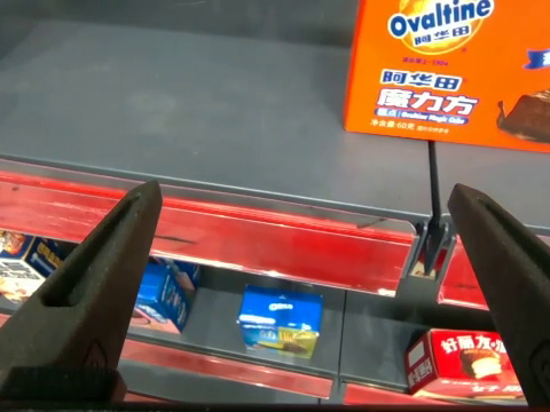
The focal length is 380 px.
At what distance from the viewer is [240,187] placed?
0.20 meters

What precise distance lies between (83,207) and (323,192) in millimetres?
137

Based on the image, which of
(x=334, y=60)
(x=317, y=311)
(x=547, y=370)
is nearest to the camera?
(x=547, y=370)

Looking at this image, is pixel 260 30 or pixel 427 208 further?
pixel 260 30

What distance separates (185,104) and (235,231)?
94mm

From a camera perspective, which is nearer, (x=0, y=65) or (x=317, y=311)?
(x=0, y=65)

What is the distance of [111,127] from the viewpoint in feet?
0.76

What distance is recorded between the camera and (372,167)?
0.688 feet

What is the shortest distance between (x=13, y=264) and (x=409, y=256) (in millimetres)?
499

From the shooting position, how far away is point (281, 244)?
20.7 centimetres

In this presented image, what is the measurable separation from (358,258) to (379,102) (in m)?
0.09

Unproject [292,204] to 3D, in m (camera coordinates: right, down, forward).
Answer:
(0.009, -0.001, 0.198)

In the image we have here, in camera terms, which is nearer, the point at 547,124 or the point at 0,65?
the point at 547,124

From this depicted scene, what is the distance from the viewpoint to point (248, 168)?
212 millimetres

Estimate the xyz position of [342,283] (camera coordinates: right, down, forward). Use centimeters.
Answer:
(3.9, 4.5, 21.9)

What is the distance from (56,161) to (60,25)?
0.485 ft

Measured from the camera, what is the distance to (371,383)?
0.54 metres

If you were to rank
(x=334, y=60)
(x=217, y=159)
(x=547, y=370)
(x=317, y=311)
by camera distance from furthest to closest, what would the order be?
(x=317, y=311) → (x=334, y=60) → (x=217, y=159) → (x=547, y=370)

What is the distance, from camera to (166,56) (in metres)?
0.27

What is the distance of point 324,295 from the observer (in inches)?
23.78

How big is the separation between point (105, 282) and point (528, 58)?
0.20 m

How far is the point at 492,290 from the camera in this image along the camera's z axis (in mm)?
99

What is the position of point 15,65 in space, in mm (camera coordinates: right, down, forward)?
(-185, -100, 268)
